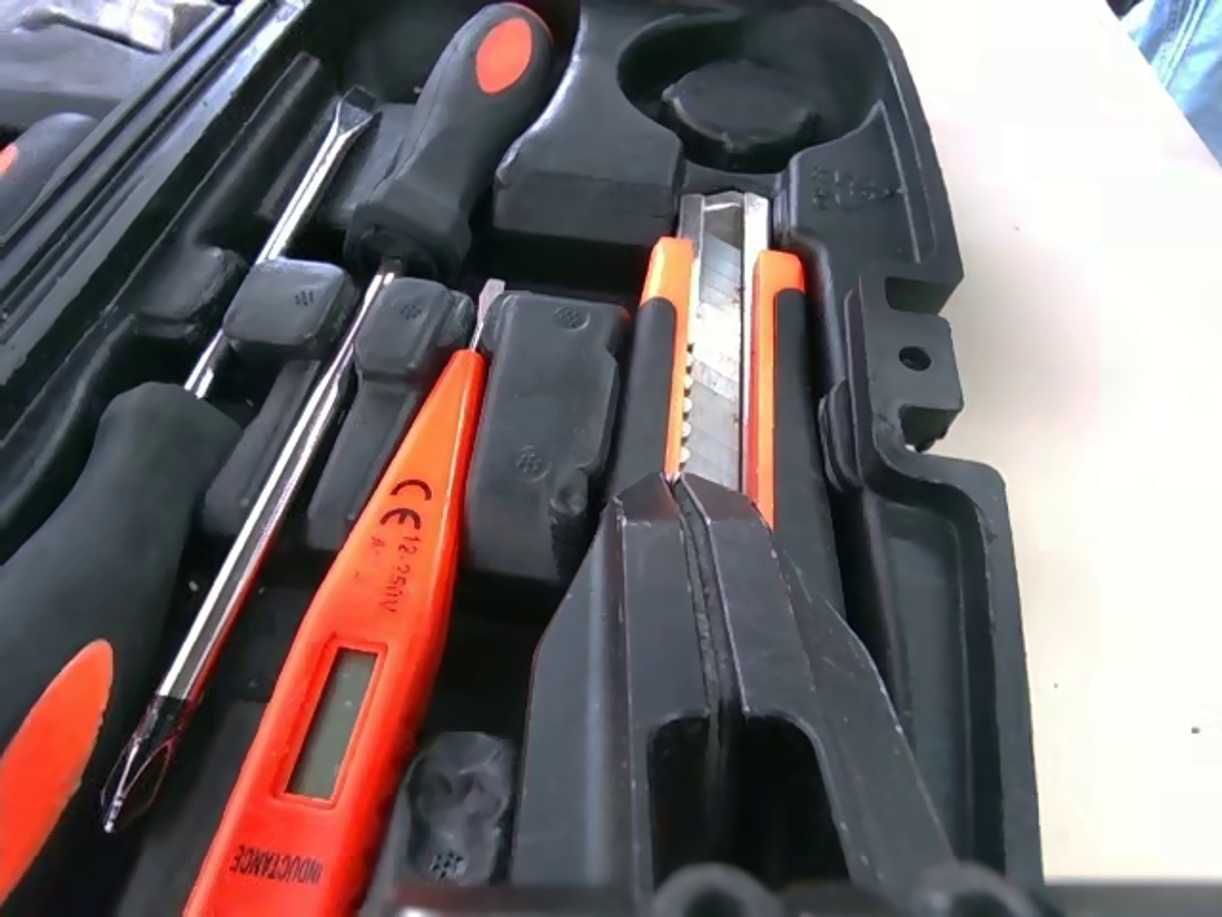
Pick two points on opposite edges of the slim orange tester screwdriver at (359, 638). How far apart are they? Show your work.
Actual size ≈ 1.8 cm
Edges: (304, 617), (437, 670)
Apparent size = √((437 − 304)² + (670 − 617)²) = 143 px
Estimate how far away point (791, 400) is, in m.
0.118
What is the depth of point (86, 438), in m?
0.111
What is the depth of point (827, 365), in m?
0.119
